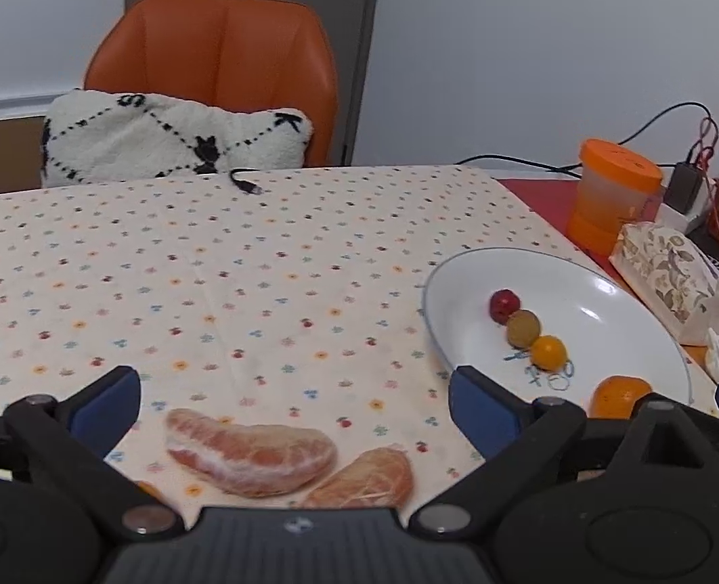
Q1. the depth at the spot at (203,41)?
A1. The distance from the camera to the spot at (203,41) is 828 millimeters.

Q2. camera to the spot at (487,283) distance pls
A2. The distance between the camera and the spot at (487,283) comes out to 383 millimeters.

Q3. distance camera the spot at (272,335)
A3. The spot at (272,335) sits 326 millimeters from the camera.

